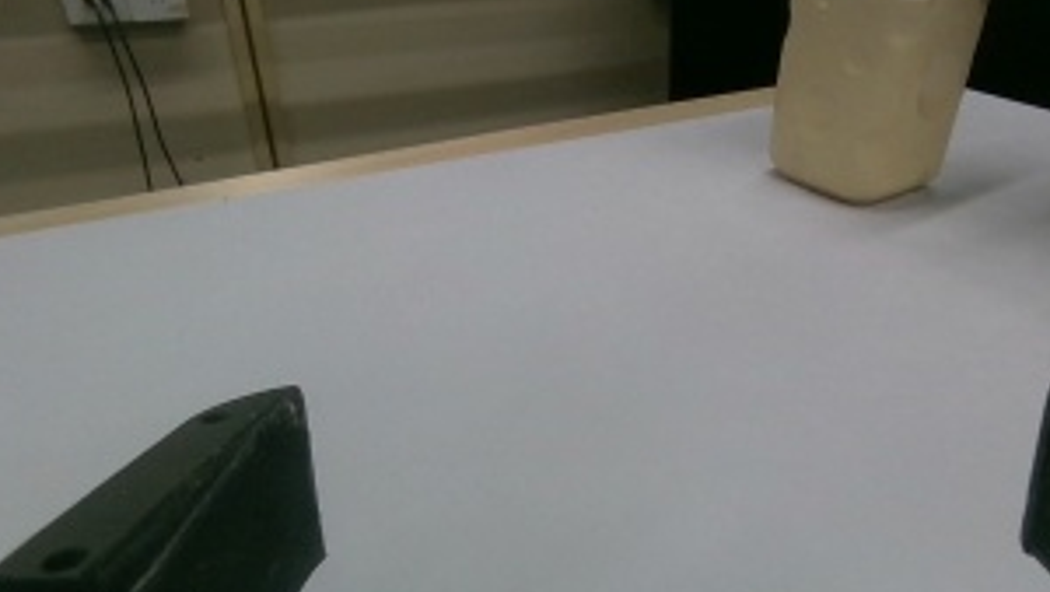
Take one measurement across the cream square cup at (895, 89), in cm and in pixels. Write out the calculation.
Real size ≈ 9.8 cm
Opposite edges: (782, 72), (962, 100)
Apparent size = √((962 - 782)² + (100 - 72)²) = 182 px
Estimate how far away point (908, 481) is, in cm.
23.6
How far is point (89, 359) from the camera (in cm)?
27.7
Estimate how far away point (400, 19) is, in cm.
143.6
